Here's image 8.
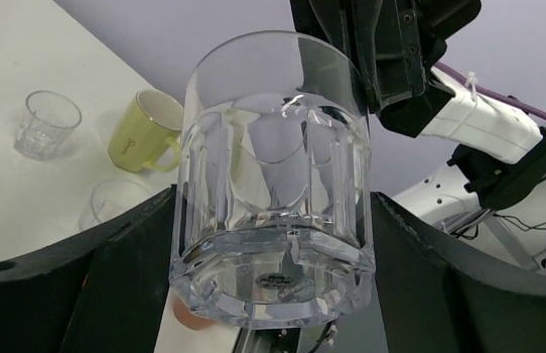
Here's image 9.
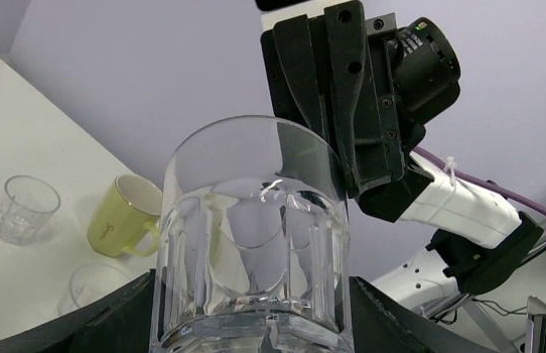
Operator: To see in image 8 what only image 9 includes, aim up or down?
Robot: Up
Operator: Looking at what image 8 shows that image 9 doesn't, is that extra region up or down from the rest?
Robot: Down
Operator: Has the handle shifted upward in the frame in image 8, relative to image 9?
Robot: Yes
